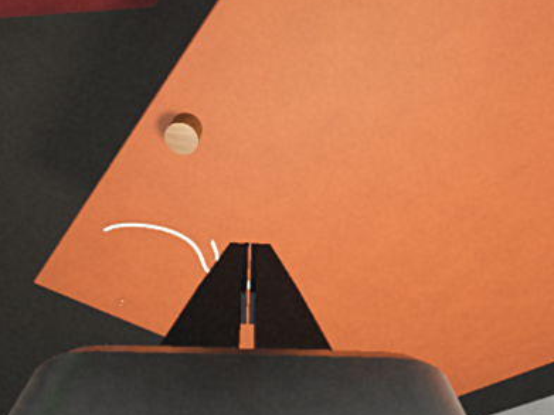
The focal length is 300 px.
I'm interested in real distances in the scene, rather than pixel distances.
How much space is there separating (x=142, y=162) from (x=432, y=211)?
1.552 ft

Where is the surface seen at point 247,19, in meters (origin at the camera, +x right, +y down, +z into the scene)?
(-0.035, -0.211, 0.338)

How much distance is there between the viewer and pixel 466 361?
0.82 meters

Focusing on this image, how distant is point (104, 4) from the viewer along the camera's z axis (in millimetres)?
687

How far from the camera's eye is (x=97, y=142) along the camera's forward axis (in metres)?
1.35

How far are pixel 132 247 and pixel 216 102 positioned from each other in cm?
30.2

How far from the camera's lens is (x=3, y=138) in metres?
1.30

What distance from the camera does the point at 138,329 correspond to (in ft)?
7.16

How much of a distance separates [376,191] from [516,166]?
209 mm

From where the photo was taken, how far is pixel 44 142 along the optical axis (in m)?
1.33

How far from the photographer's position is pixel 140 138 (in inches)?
15.88

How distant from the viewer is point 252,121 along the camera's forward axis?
15.87 inches

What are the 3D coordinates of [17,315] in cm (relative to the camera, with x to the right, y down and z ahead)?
(-188.1, 78.0, 200.0)

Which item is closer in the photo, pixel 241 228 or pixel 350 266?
pixel 241 228

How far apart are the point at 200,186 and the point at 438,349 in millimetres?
737

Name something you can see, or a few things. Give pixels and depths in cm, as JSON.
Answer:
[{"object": "cylinder", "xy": [183, 133], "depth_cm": 36.3}]
